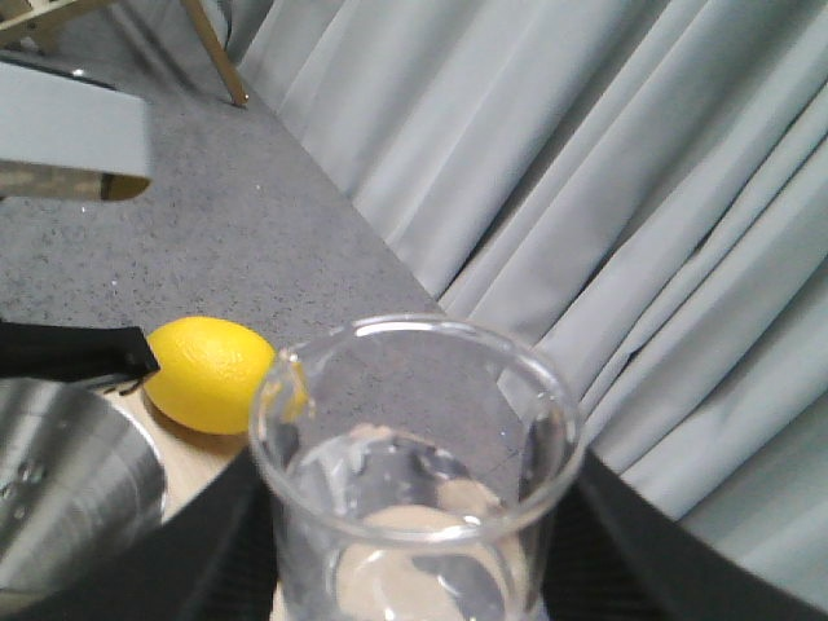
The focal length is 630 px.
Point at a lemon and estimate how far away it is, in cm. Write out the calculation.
Pixel: (214, 361)
Edges: (181, 423), (221, 320)
Size in the image = √((221 - 181)² + (423 - 320)²) = 110 px
Actual size ≈ 6.1 cm
Depth = focal length · actual size / size in the image = 630 · 6.1 / 110 = 34.9 cm
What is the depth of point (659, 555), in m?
0.074
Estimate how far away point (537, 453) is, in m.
0.106
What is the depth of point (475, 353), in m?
0.110
